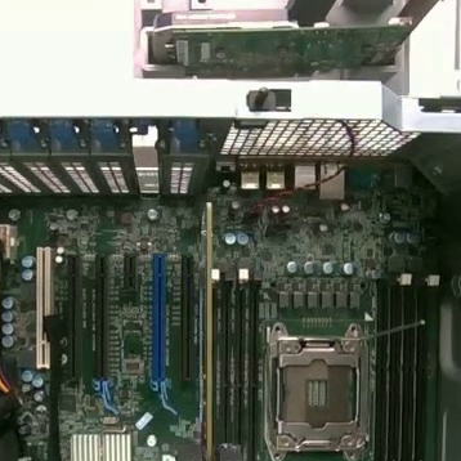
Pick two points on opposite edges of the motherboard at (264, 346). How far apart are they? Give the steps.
Actual size ≈ 31.7 cm
Endpoints: (1, 346), (435, 346)
Apparent size = 435 - 1 = 434 px
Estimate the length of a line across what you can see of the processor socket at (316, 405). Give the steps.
Actual size ≈ 8.2 cm
Endpoints: (315, 337), (317, 450)
Apparent size = √((317 - 315)² + (450 - 337)²) = 113 px
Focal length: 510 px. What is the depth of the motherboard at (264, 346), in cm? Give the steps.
Distance from the camera = focal length · actual size / apparent size = 510 · 31.7 / 434 = 37.3 cm
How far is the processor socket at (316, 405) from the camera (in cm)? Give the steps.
Distance from the camera = focal length · actual size / apparent size = 510 · 8.2 / 113 = 37.0 cm
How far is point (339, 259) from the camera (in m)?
0.371
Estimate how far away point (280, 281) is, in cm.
37.0
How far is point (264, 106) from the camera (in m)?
0.220
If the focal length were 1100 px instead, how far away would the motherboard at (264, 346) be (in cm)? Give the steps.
Distance from the camera = focal length · actual size / apparent size = 1100 · 31.7 / 434 = 80.3 cm
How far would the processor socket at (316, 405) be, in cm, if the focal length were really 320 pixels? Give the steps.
Distance from the camera = focal length · actual size / apparent size = 320 · 8.2 / 113 = 23.2 cm
